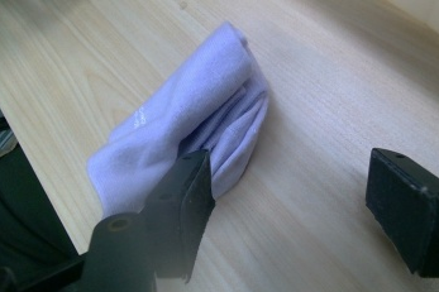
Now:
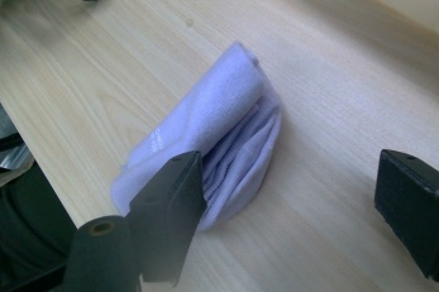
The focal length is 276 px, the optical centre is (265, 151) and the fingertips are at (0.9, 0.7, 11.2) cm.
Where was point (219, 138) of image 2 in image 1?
[203, 119]
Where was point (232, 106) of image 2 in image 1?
[217, 85]
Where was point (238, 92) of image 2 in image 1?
[224, 71]
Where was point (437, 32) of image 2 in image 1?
[429, 25]
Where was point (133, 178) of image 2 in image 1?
[111, 154]
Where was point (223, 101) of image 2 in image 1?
[208, 79]
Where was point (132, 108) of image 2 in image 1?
[118, 88]
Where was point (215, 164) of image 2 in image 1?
[198, 147]
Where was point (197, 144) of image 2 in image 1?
[179, 122]
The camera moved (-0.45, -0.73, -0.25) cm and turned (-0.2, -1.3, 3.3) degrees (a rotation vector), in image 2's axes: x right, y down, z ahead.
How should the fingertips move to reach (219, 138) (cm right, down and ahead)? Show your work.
Same point in image 1: (203, 119)
Lens distortion: small
With the camera's turn undone = (203, 119) rotated by (0.2, 1.3, -3.3) degrees = (208, 122)
Disparity in y = 122 - 138 = -16 px
Pixels from centre = 122 - 151 = -29 px
Depth = (focal length * move down - pixels from centre * move ahead) / disparity = (276 * (-0.73) - (-29) * (-0.25)) / (-16) = (-201.48 - 7.25) / (-16) = -208.73 / (-16) = 13.0 cm
Right of the camera = (x - centre x) * depth / focal length = (219 - 265) * 13.0 / 276 = -2.2 cm
Down from the camera = (y - centre y) * depth / focal length = (138 - 151) * 13.0 / 276 = -0.6 cm
Offset = (right, down, depth) - fingertips = (-2.2, -0.6, 13.0) - (0.9, 0.7, 11.2) = (-3.1, -1.3, 1.8) cm
Would closing now pinch that exact spot? no
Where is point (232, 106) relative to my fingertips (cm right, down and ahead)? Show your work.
Same point in image 1: (217, 85)
Lens distortion: small
With the camera's turn undone = (217, 85) rotated by (0.2, 1.3, -3.3) degrees = (220, 87)
Disparity in y = 87 - 106 = -19 px
Pixels from centre = 87 - 151 = -64 px
Depth = (focal length * move down - pixels from centre * move ahead) / disparity = (276 * (-0.73) - (-64) * (-0.25)) / (-19) = (-201.48 - 16) / (-19) = -217.48 / (-19) = 11.4 cm
Right of the camera = (x - centre x) * depth / focal length = (232 - 265) * 11.4 / 276 = -1.4 cm
Down from the camera = (y - centre y) * depth / focal length = (106 - 151) * 11.4 / 276 = -1.9 cm
Offset = (right, down, depth) - fingertips = (-1.4, -1.9, 11.4) - (0.9, 0.7, 11.2) = (-2.3, -2.6, 0.2) cm
Would closing now pinch that exact spot? no
